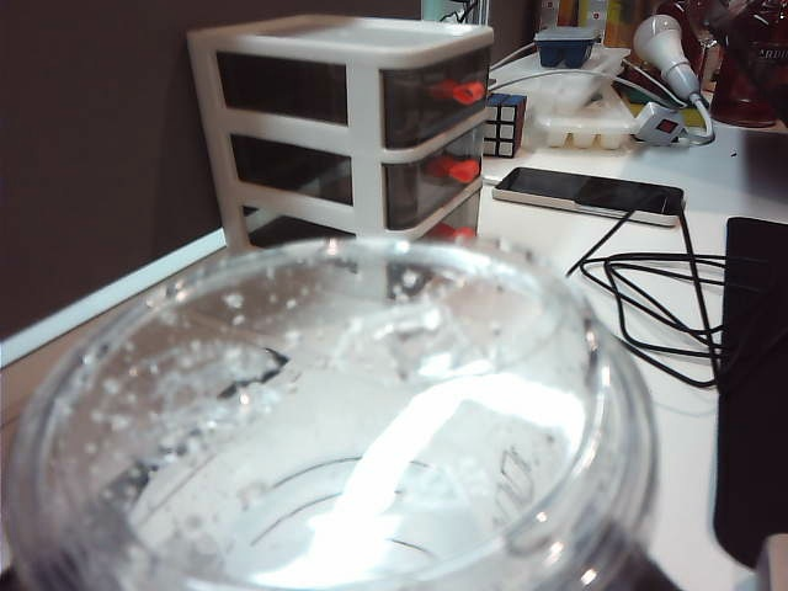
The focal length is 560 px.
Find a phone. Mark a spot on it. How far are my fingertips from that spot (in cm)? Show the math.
Where the fingertips would meet: at (349, 521), depth ~ 9.5 cm
Phone: at (584, 193), depth ~ 51.9 cm
Forward = object depth - fingertip depth = 51.9 - 9.5 = 42.4 cm
Right of the fingertips ~ 17.6 cm
Down from the fingertips ~ -13.3 cm
Straight-line distance = sqrt(forward**2 + right**2 + down**2) = sqrt(42.4**2 + 17.6**2 + (-13.3)**2) = 47.8 cm
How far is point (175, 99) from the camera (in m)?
0.362
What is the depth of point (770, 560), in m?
0.193
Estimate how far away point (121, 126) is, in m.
0.336
